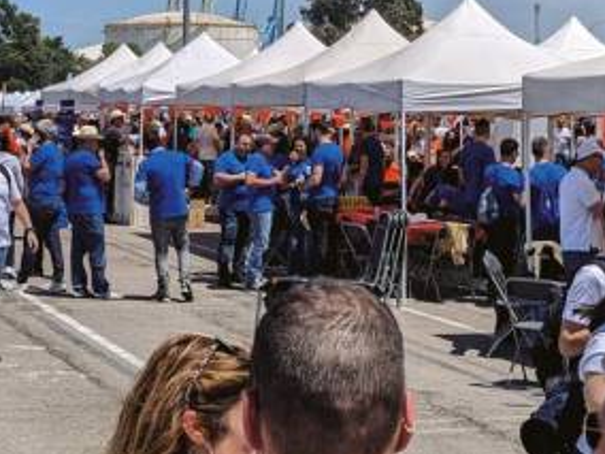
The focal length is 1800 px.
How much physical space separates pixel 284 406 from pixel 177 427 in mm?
1230

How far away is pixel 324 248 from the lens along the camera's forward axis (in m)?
22.1

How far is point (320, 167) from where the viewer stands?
70.6 feet

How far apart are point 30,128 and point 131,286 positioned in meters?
12.1

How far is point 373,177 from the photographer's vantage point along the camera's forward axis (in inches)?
987

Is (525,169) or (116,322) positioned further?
(525,169)

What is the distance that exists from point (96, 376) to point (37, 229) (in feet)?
20.9

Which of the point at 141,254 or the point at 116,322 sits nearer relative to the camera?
the point at 116,322

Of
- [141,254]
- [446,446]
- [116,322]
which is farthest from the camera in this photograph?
[141,254]

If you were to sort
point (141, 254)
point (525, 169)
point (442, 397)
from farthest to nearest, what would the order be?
point (141, 254)
point (525, 169)
point (442, 397)

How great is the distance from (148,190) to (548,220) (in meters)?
4.20

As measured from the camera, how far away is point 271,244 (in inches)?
934

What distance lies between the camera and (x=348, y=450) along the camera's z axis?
2382 mm

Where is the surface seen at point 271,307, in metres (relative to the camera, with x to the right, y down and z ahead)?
(-0.04, 0.12, 2.57)

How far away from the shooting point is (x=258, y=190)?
20.1 m

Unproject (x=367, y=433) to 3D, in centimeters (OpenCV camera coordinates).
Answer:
(9, 27, 240)

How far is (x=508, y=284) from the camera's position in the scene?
1500cm

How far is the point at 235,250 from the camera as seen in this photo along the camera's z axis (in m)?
21.4

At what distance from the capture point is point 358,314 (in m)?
2.49

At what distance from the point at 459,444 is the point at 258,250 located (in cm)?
891

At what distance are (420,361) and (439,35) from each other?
6.78 meters

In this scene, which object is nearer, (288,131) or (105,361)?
(105,361)

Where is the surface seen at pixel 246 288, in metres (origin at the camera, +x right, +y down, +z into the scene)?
(-0.66, 0.72, 21.06)
